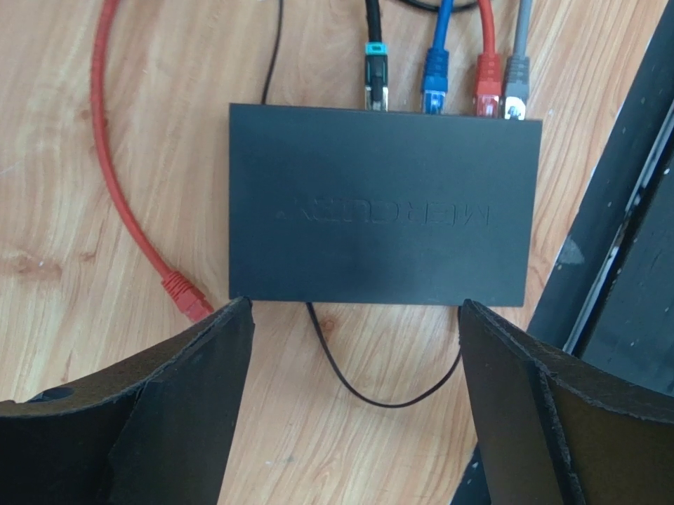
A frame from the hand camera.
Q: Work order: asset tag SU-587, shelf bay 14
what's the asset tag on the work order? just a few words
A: Asset tag SU-587
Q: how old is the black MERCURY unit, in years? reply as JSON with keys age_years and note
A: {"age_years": null, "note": "can't tell the age from a photo"}
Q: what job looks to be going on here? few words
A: Plugging in network cables
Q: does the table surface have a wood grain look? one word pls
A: Yes
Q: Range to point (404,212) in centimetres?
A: 23.5 cm
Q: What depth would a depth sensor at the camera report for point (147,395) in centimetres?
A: 7.7 cm
